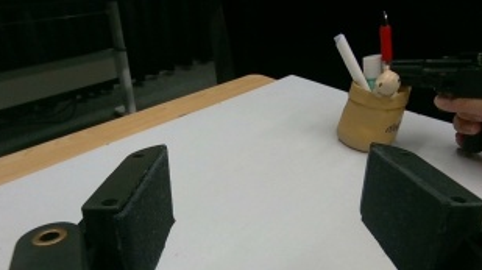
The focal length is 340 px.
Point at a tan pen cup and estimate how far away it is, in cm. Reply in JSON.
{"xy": [372, 114], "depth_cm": 41.0}
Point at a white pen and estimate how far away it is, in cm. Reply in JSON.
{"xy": [348, 58], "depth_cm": 40.8}
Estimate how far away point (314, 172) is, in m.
0.400
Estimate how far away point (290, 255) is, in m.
0.295
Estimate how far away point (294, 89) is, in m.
0.614
